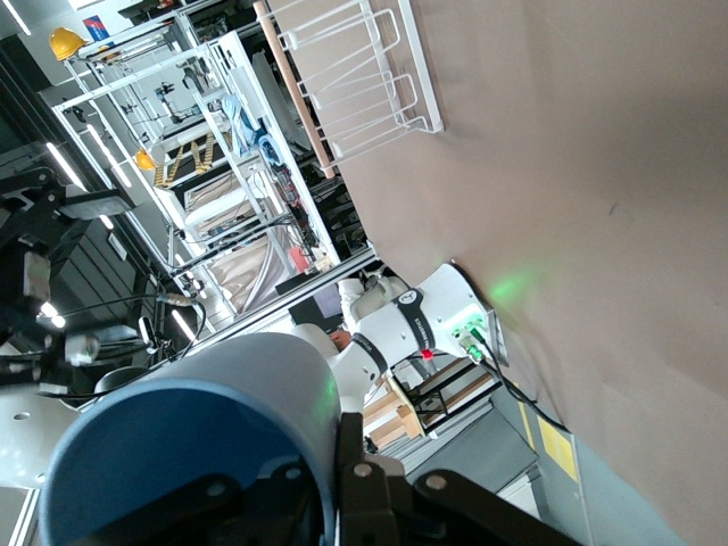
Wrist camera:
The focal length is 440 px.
Q1. At which pixel can you see the cup, and how far away, in inches? It may not be in the frame, in which case answer "absent".
A1. [205, 438], 7.2 inches

Q2. delta depth the spot at pixel [405, 180] vs the spot at pixel [427, 488]?
A2. 32.7 inches

Q3. Which lies at a shorter distance from the camera: the spot at pixel [705, 506] or the spot at pixel [402, 511]?
A3. the spot at pixel [402, 511]

